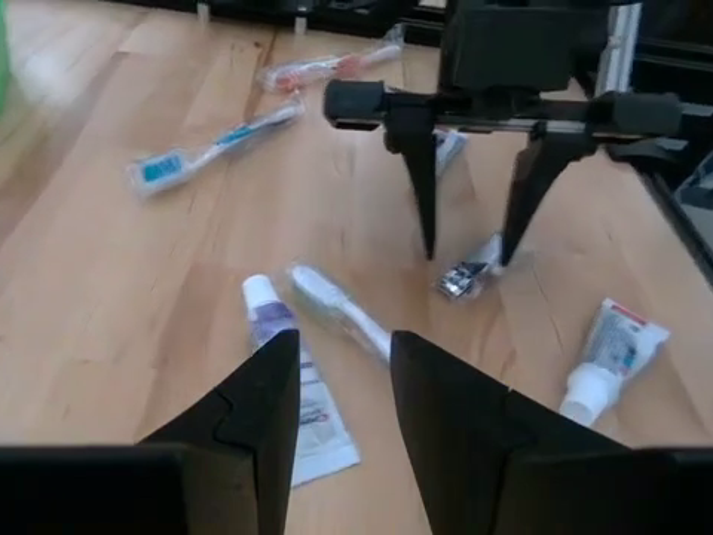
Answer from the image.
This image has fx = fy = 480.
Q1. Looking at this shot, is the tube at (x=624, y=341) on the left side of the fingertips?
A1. Nope

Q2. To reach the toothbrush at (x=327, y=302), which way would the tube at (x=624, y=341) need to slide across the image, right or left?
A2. Left

